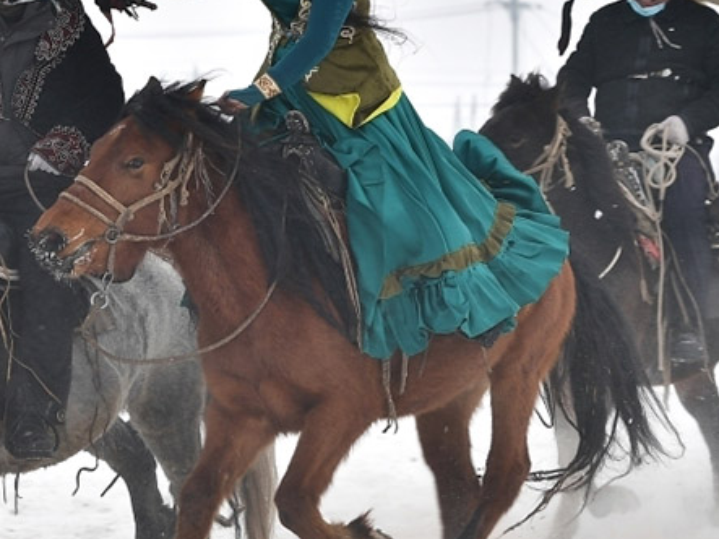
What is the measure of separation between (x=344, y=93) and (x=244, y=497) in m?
1.93

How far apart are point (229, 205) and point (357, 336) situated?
628 millimetres

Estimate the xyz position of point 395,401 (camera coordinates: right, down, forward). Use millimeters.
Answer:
(123, 457, 11930)

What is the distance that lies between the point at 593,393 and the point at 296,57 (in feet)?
10.4

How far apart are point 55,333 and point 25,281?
224mm

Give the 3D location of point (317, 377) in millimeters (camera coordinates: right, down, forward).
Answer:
(-138, 353, 11299)

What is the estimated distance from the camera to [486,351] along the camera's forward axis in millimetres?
12369

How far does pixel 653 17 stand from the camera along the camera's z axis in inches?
661

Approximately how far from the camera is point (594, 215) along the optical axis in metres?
15.4

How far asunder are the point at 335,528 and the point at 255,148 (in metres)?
1.30

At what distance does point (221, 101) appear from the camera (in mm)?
11125

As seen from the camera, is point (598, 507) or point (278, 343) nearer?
point (278, 343)

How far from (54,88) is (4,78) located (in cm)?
18

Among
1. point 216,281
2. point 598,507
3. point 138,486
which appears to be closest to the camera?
point 216,281

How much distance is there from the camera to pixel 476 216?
12.3 metres

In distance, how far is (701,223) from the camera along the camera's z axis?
1618 cm

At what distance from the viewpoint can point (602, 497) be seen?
17.0 m

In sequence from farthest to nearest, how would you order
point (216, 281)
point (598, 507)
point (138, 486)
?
point (598, 507) → point (138, 486) → point (216, 281)

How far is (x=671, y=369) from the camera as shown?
52.6ft

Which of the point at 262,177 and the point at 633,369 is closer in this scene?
the point at 262,177

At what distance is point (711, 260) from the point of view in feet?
53.3

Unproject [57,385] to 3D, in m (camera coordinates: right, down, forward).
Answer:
(-1.04, 0.40, 11.97)

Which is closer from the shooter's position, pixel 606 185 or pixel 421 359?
pixel 421 359
